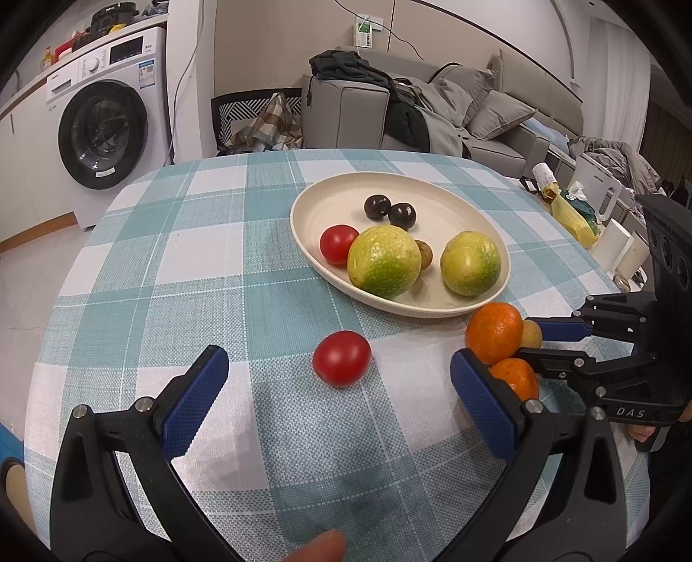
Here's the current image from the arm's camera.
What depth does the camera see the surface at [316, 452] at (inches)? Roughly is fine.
4 inches
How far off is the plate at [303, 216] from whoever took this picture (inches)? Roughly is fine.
9 inches
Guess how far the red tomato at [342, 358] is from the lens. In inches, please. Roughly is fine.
5 inches
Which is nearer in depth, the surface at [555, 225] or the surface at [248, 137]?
the surface at [555, 225]
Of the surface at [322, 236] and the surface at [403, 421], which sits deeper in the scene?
the surface at [322, 236]
